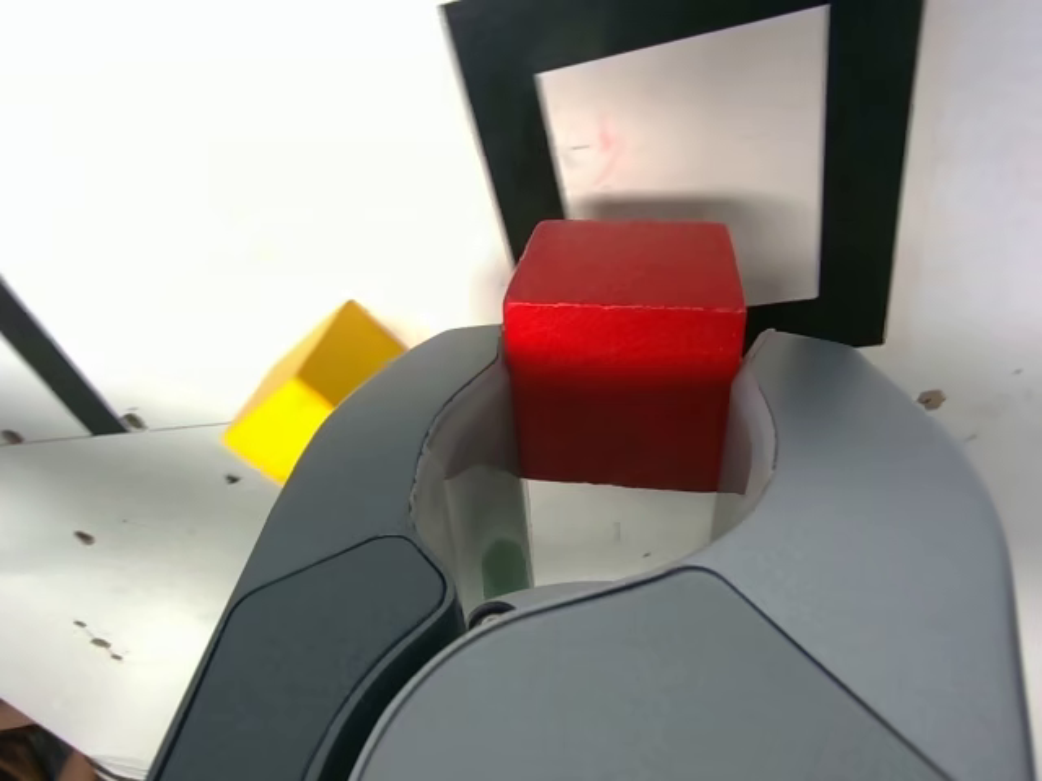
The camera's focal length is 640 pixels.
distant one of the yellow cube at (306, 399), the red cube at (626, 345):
The yellow cube
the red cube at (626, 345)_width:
1.5 in
